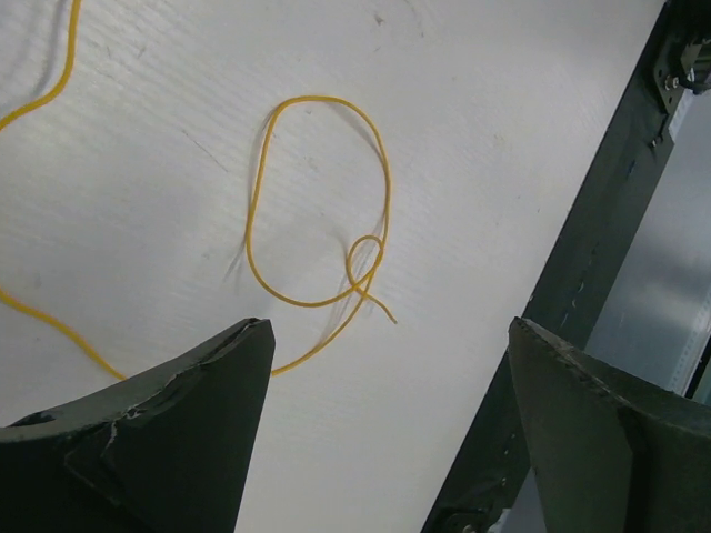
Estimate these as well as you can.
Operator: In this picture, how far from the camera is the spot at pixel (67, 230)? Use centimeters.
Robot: About 18.2 cm
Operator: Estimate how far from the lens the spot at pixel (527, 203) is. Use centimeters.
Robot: About 34.4 cm
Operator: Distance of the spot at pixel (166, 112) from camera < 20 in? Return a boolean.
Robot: True
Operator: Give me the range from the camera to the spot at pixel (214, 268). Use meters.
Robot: About 0.218 m
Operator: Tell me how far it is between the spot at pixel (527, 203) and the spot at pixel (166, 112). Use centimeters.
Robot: About 25.1 cm
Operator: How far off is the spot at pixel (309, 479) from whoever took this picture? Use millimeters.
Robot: About 285 mm
